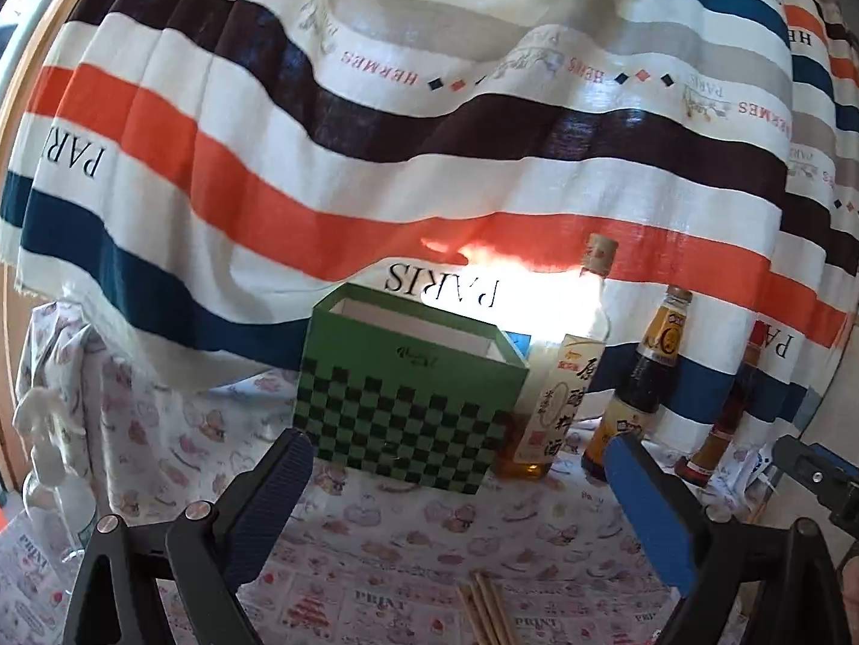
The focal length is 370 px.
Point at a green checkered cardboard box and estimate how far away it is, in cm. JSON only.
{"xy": [389, 403], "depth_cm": 28.0}
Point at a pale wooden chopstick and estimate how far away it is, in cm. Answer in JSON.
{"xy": [465, 590], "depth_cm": 33.8}
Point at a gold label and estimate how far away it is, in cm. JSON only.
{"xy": [660, 343], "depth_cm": 36.4}
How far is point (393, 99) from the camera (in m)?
0.334
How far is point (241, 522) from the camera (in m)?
0.063
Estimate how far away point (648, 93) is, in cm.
30.1
